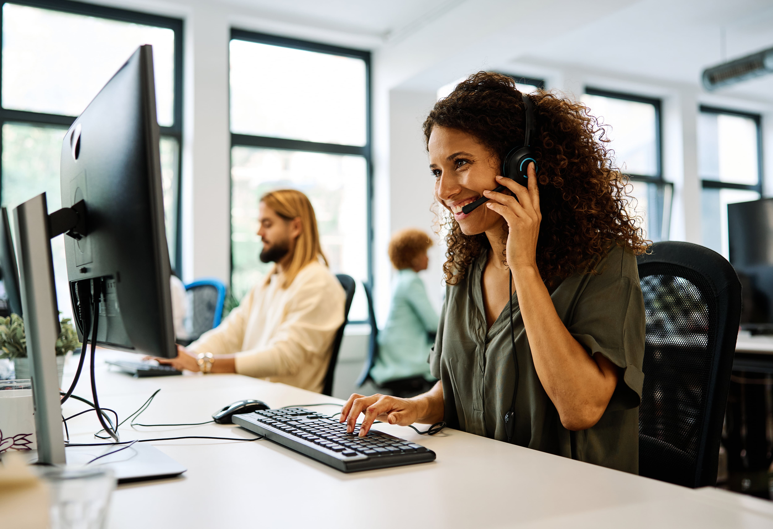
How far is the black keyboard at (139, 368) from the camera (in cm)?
184.9
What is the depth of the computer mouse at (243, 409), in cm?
113.6
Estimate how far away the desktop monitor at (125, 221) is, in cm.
78.0
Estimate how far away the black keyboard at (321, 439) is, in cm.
87.5
